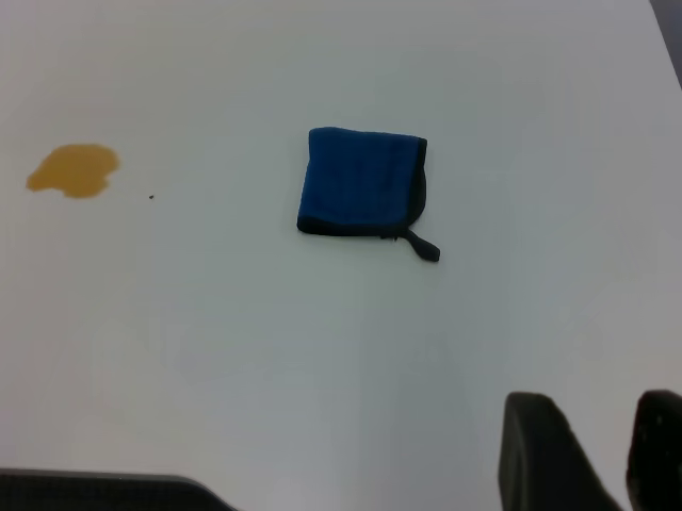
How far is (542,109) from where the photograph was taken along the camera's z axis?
64.4 centimetres

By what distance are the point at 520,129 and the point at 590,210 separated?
0.354 feet

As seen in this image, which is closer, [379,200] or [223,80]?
[379,200]

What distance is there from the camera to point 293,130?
0.626 metres

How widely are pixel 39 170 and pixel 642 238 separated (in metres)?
0.539

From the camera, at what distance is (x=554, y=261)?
550mm

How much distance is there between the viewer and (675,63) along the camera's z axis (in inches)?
26.95

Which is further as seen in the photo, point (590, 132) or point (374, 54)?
point (374, 54)

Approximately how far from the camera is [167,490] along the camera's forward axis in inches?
17.74

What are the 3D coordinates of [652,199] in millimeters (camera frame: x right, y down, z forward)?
(284, -55, 586)

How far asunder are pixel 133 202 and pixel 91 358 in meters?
0.149

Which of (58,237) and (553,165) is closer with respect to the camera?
(58,237)

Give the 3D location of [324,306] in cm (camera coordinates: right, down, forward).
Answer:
(-0.9, 3.7, 52.6)

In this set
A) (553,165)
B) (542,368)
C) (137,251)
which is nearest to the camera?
(542,368)

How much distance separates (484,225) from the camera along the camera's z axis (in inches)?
22.42

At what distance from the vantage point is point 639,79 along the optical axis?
2.189 ft

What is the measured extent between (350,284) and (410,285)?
50mm

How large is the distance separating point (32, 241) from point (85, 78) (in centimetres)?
19.7

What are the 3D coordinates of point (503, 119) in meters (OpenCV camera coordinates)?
(0.164, -0.138, 0.636)

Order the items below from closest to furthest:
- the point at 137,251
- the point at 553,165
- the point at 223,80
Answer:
the point at 137,251
the point at 553,165
the point at 223,80

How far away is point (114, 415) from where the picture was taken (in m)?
0.479

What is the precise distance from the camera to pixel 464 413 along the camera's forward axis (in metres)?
0.480

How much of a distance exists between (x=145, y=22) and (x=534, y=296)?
497 mm
